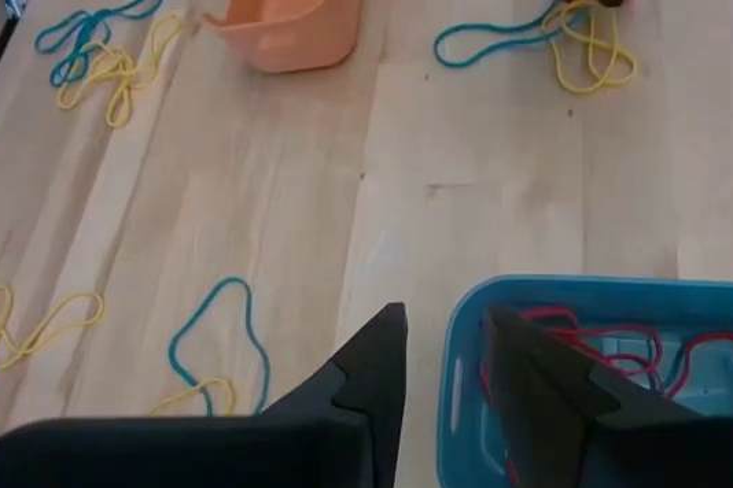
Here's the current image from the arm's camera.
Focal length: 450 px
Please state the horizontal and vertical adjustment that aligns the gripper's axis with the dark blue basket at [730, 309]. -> 129mm to the right, 33mm down
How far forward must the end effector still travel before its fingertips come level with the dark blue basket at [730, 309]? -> 71mm
